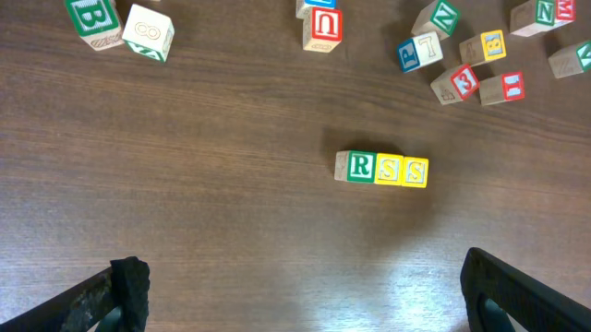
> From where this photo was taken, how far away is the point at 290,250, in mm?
~308 mm
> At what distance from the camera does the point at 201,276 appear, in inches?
~11.3 in
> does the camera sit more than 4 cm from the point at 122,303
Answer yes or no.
Yes
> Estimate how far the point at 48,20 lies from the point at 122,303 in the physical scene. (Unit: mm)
~282 mm
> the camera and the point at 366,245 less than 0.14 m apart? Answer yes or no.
No
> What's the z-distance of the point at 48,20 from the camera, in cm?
~24.9 cm
